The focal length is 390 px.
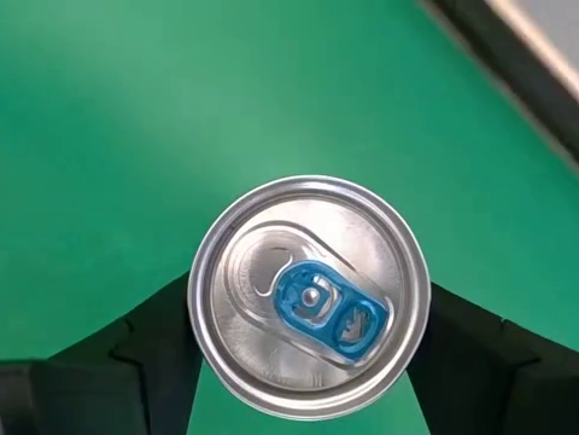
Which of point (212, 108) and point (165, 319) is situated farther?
point (212, 108)

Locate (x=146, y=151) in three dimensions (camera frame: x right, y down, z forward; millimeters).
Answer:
(-100, -46, 267)

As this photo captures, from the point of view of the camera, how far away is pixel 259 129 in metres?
0.27

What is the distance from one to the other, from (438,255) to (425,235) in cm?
1.7

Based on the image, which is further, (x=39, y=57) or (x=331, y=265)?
(x=39, y=57)

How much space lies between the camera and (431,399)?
0.282 feet

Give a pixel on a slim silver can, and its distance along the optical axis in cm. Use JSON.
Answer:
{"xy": [309, 296], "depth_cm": 9.1}

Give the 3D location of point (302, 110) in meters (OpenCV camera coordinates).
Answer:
(0.008, -0.075, 0.277)

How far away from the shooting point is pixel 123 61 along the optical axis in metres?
0.27

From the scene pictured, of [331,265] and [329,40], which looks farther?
[329,40]

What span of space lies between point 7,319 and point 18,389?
0.28m

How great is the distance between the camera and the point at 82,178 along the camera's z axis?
0.862 ft

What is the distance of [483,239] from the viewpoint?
28.3 cm

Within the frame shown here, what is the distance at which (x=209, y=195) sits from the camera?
269 mm

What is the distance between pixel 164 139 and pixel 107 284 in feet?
0.35

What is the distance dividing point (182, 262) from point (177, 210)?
0.04 meters

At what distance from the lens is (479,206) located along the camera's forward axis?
284 millimetres

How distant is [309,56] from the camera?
27.8 cm
